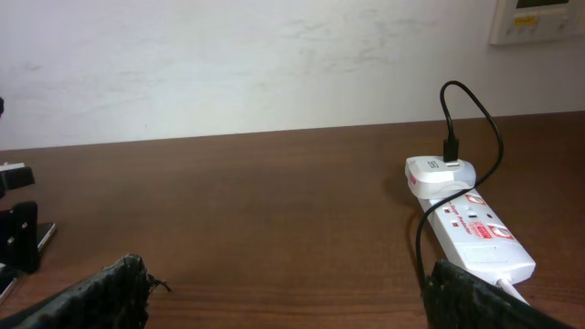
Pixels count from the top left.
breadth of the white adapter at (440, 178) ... 0.048 m
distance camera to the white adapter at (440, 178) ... 0.333 m
